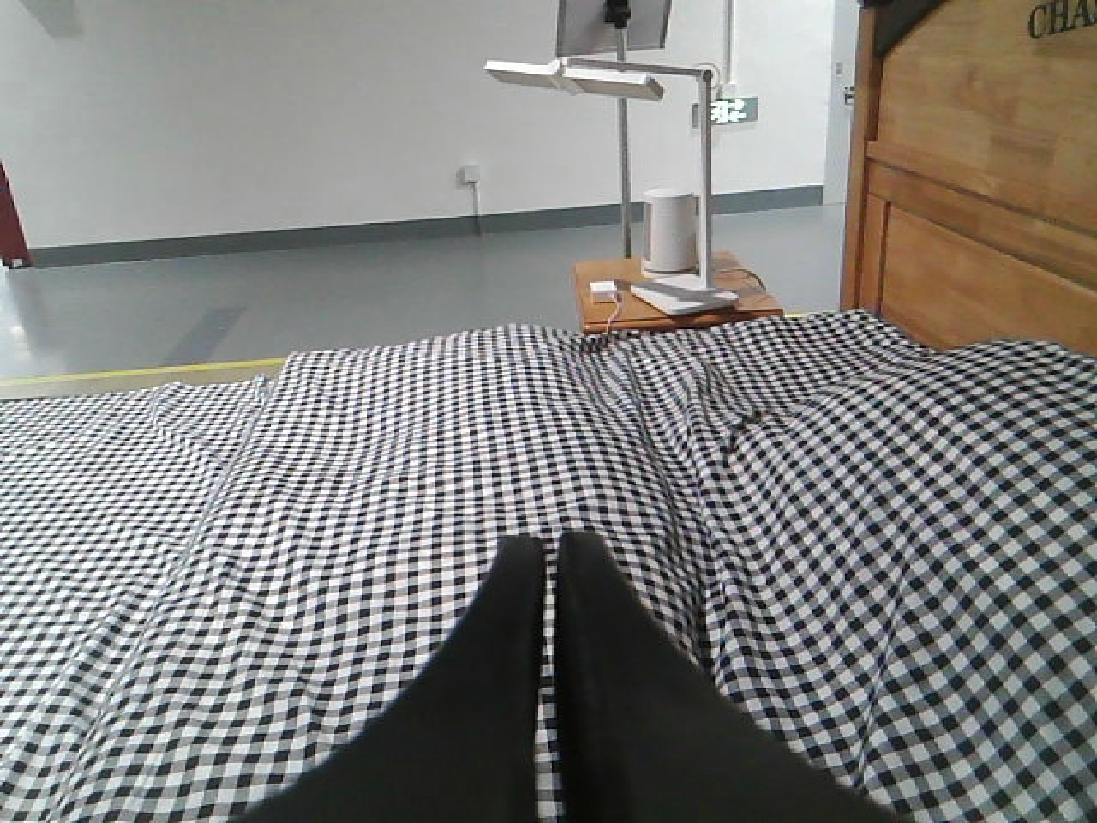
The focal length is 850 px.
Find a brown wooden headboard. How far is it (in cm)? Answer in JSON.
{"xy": [972, 167], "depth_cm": 111.3}
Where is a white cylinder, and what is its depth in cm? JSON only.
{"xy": [669, 206], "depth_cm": 187.3}
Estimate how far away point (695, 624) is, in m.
0.753
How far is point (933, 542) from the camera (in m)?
0.710
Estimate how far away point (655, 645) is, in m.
0.088
